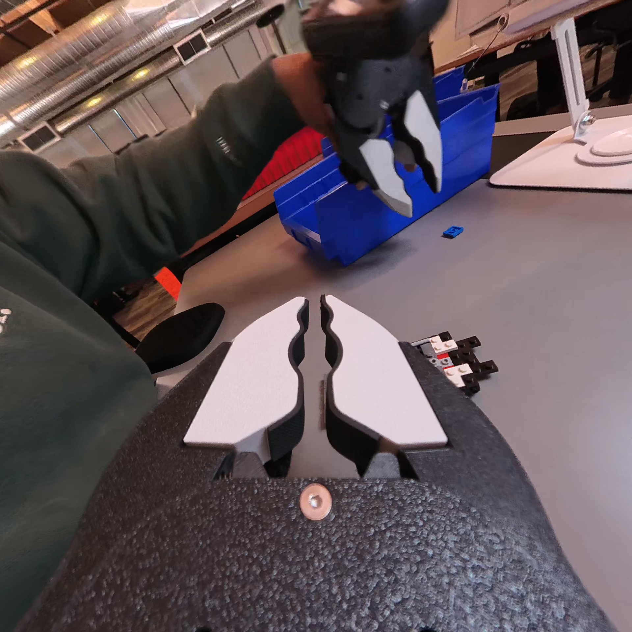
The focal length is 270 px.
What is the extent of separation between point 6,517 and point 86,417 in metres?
0.077

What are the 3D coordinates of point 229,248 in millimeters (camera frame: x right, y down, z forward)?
(-237, -184, 726)

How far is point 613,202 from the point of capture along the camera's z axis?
248mm

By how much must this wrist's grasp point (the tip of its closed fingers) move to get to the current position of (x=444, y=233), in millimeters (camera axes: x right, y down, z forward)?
(157, -93, 181)

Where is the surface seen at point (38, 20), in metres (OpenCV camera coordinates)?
(-3.564, -3.793, 3.408)

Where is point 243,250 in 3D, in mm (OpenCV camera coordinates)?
(-179, -161, 655)

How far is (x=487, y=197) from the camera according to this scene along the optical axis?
34.8 centimetres

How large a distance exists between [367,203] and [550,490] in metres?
0.310

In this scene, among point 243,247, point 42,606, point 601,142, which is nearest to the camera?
point 42,606

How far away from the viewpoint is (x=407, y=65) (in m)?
0.221

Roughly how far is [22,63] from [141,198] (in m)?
5.919

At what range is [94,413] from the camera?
23.6cm

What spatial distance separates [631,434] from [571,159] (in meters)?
0.343

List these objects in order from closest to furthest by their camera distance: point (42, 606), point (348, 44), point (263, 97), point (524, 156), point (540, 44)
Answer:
point (42, 606), point (348, 44), point (263, 97), point (524, 156), point (540, 44)

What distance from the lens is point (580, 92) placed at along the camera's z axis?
0.316 metres

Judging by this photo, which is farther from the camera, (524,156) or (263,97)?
(524,156)

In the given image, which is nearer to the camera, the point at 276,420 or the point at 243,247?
the point at 276,420

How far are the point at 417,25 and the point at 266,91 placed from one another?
16.6 cm

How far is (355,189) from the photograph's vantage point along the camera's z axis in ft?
1.042

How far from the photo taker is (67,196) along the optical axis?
0.287m

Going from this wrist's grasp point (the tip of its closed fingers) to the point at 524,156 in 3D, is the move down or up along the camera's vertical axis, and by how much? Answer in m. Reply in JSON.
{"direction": "up", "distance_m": 0.217}

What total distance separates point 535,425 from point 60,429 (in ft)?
1.085

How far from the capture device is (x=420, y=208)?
37.5 cm

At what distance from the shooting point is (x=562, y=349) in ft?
0.576

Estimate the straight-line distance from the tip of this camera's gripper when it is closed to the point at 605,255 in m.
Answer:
0.244

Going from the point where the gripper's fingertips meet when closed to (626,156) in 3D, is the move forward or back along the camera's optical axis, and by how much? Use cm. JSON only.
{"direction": "forward", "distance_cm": 13.0}

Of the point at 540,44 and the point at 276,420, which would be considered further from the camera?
the point at 540,44
